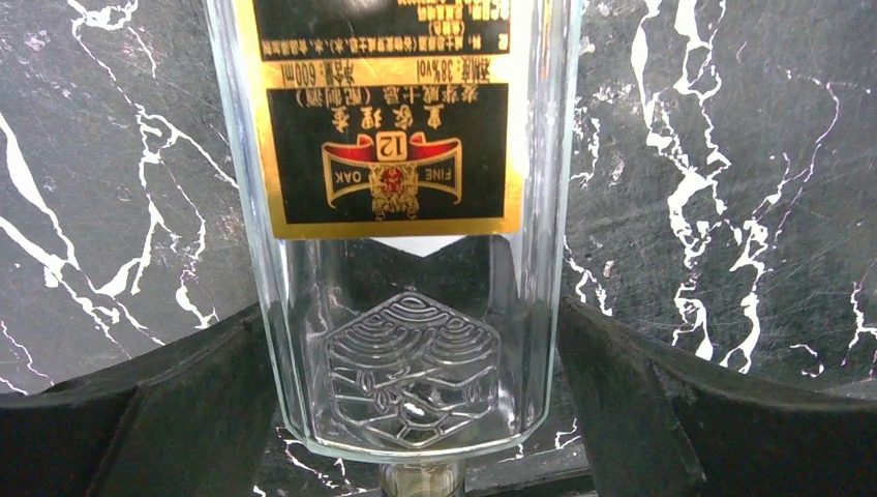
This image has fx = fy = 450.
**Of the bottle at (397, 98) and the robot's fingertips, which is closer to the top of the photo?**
the bottle at (397, 98)

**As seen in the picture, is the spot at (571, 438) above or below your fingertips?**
below

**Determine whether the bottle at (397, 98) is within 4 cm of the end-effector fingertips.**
no

